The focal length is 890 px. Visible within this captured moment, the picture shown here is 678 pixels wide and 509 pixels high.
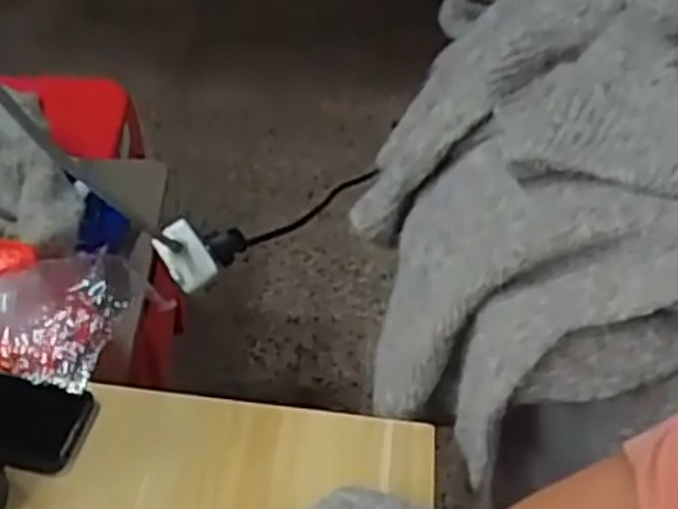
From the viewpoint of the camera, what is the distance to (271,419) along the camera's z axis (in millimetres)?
659

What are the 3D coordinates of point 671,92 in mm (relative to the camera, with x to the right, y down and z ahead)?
(192, -93, 591)

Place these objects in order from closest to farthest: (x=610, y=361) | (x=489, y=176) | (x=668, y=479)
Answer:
(x=668, y=479)
(x=610, y=361)
(x=489, y=176)

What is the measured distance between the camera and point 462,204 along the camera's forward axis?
2.195 ft

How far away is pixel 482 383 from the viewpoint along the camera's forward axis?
62.3cm

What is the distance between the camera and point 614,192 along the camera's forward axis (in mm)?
577

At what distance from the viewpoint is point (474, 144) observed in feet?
2.318

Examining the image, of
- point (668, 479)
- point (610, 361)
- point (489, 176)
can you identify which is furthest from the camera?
point (489, 176)

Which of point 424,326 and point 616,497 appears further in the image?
point 424,326

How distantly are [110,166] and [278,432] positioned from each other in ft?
2.062

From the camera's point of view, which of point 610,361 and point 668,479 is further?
point 610,361

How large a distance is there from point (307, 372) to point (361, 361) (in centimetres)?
9.9

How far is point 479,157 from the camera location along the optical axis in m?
0.685

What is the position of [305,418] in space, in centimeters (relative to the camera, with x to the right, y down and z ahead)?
(-2.5, 12.2, 66.1)

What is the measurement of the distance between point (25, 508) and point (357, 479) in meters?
0.244

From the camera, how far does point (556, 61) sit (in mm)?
665

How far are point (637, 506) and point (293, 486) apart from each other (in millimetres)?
358

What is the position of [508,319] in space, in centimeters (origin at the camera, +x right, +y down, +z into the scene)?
(10.5, 4.3, 59.8)

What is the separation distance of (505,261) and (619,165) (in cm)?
8.4

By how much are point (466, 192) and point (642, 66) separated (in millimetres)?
132

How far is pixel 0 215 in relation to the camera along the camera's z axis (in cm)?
90.7

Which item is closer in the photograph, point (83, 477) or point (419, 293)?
point (83, 477)

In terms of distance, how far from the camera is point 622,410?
60.0 cm
